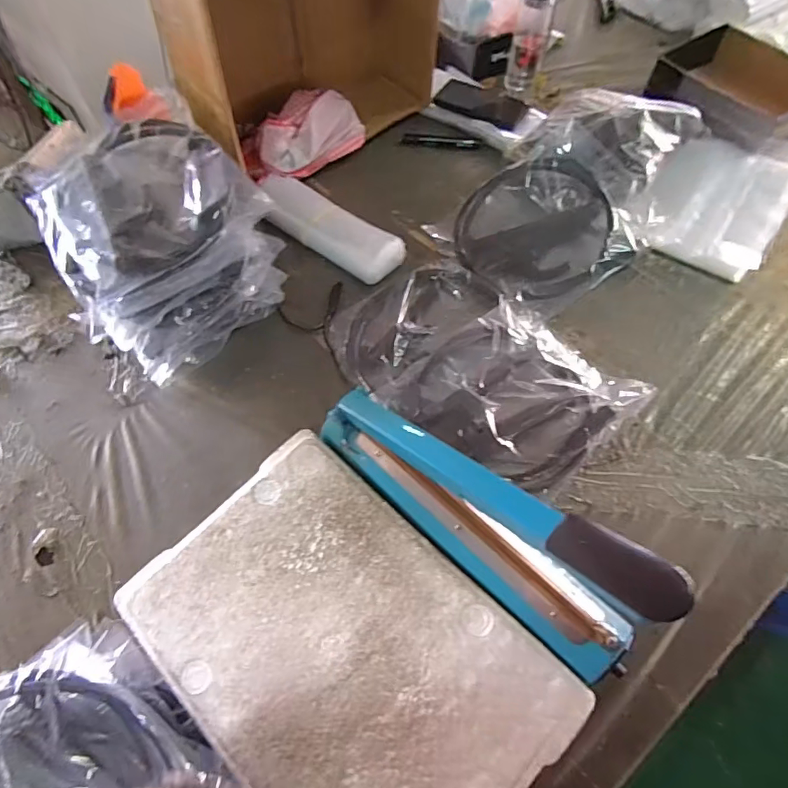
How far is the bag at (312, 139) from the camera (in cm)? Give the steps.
Opposite edges: (244, 139), (366, 139)
Real span parallel to the image plane ~ 21.5 cm
Span in pixels = 366 - 244 = 122 px
Focal length ~ 490 px
Depth = focal length * real span / span in pixels = 490 * 21.5 / 122 = 86.4 cm
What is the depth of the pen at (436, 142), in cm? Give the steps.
Opposite edges: (401, 138), (481, 145)
Real span parallel to the image plane ~ 14.4 cm
Span in pixels = sqrt((481 - 401)**2 + (145 - 138)**2) = 80 px
Depth = focal length * real span / span in pixels = 490 * 14.4 / 80 = 88.2 cm
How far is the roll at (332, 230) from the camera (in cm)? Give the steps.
Opposite edges: (259, 182), (402, 264)
Real span parallel to the image plane ~ 26.4 cm
Span in pixels = sqrt((402 - 259)**2 + (264 - 182)**2) = 165 px
Depth = focal length * real span / span in pixels = 490 * 26.4 / 165 = 78.4 cm
